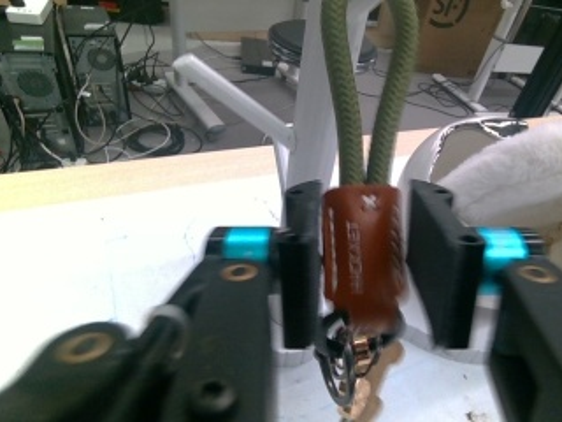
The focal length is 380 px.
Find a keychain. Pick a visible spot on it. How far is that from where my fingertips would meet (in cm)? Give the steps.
Where the fingertips would meet: pixel (364, 236), depth ≈ 11.4 cm
Keychain: pixel (360, 254), depth ≈ 9.5 cm
Ahead = object depth − fingertip depth = 9.5 − 11.4 = -1.9 cm
Right of the fingertips ≈ -0.2 cm
Down from the fingertips ≈ 0.3 cm
Straight-line distance = √(ahead² + right² + down²) = √((-1.9)² + (-0.2)² + 0.3²) = 1.9 cm
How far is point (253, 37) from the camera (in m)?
2.324
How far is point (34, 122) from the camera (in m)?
1.201
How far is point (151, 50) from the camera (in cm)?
208.9
